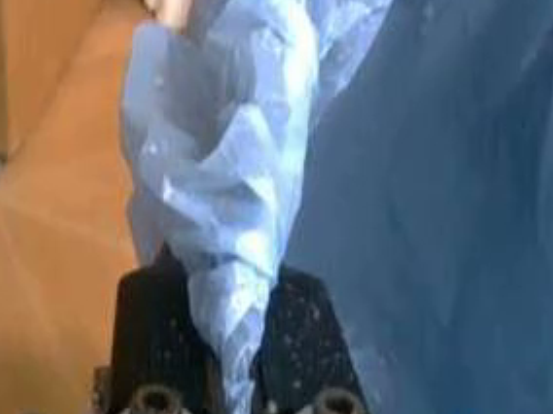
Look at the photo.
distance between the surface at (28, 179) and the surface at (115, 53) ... 8.5 inches.
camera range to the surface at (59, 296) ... 22.4 inches.
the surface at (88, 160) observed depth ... 26.8 inches.
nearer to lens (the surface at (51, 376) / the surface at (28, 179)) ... The surface at (51, 376).
